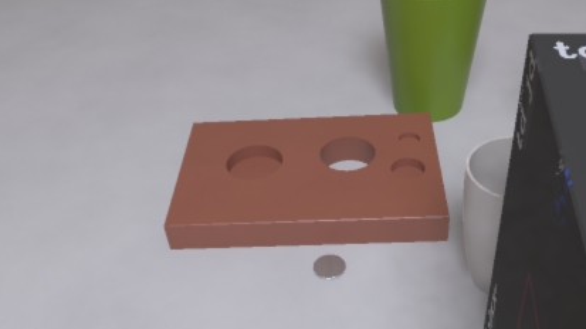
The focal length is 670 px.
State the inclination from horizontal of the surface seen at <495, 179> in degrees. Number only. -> 87
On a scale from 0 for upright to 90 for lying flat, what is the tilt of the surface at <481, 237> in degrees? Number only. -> 4
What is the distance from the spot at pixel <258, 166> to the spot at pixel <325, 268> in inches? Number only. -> 4
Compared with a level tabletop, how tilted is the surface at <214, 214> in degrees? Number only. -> 0
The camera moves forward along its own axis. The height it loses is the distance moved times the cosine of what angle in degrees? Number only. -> 53
